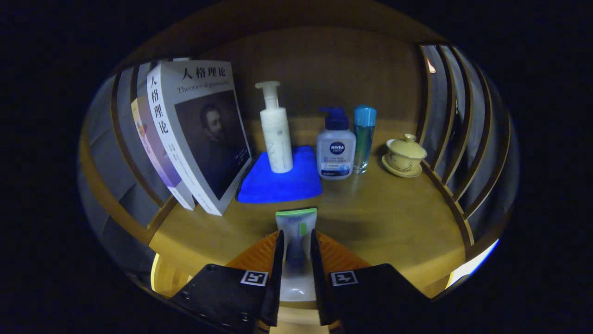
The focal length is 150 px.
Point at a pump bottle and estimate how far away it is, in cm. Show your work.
Position in the image: (275, 127)
Opposite edges: (262, 129), (288, 124)
Apparent span = √((288 − 262)² + (129 − 124)²) = 26 px
Real span ≈ 4.2 cm
Depth = focal length × real span ÷ apparent span = 150 × 4.2 ÷ 26 = 24.2 cm
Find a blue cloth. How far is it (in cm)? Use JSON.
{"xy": [282, 183], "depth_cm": 23.6}
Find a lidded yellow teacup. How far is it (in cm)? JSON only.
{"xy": [404, 155], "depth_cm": 21.7}
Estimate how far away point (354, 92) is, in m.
0.256
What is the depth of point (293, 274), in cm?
12.7
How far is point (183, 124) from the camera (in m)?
0.132
